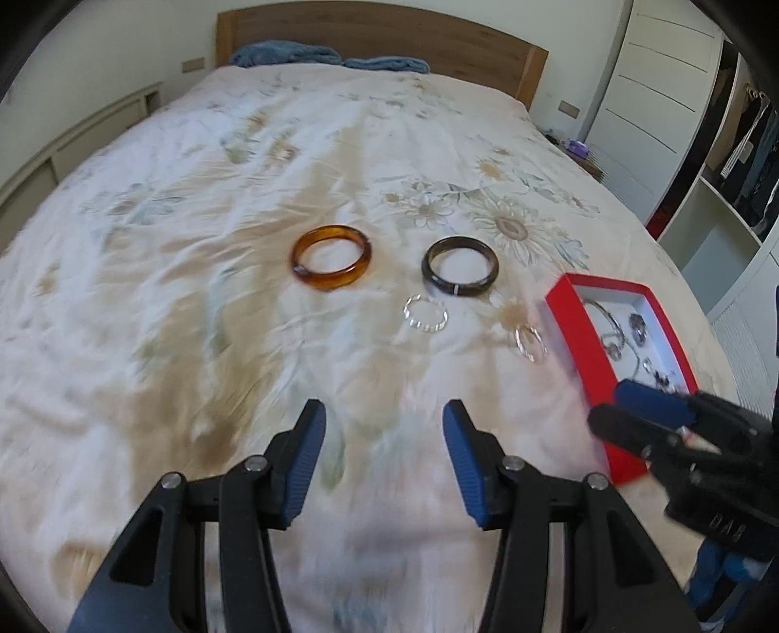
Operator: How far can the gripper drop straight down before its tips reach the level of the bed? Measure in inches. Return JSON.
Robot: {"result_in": 2.6}
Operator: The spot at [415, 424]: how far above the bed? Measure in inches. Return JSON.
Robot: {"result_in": 0.0}
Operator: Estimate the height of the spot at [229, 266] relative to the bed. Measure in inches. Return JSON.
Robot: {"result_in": 0.8}
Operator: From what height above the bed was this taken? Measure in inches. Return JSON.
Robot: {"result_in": 7.5}
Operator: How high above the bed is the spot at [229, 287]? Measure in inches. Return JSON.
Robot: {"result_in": 0.6}
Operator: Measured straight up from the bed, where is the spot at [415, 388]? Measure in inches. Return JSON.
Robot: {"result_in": 0.0}
